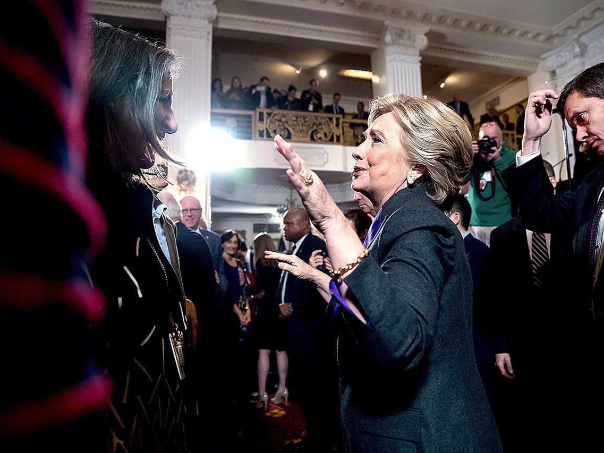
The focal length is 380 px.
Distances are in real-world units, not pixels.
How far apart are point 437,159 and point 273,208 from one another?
1388 centimetres

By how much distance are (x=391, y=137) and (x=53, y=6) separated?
0.93 metres

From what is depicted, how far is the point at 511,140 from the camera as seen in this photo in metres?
10.1

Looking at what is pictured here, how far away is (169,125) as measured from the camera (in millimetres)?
1091

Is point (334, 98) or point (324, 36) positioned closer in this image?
point (324, 36)

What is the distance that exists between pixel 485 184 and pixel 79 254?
11.7 ft

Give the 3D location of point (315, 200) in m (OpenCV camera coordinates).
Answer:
(0.03, -0.06, 0.81)

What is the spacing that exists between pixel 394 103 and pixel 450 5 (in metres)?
8.74

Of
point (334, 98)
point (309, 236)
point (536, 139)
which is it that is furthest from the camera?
point (334, 98)

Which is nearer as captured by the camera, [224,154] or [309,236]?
[309,236]

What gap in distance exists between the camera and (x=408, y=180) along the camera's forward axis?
44.6 inches

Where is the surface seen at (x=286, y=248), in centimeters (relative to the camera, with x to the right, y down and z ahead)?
(-47, 67, 1163)

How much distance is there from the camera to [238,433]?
3.19m

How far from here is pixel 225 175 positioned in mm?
11457

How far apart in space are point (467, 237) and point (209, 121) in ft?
18.2

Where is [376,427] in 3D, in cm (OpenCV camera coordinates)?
(18, 49, 93)

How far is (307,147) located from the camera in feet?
29.6

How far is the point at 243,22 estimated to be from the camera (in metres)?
8.02

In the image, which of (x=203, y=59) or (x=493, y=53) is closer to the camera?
(x=203, y=59)

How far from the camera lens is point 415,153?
3.65 ft

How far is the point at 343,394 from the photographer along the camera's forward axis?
3.52 feet

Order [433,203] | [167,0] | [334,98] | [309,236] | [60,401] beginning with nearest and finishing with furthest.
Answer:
1. [60,401]
2. [433,203]
3. [309,236]
4. [167,0]
5. [334,98]

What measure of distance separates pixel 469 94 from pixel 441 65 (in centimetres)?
330
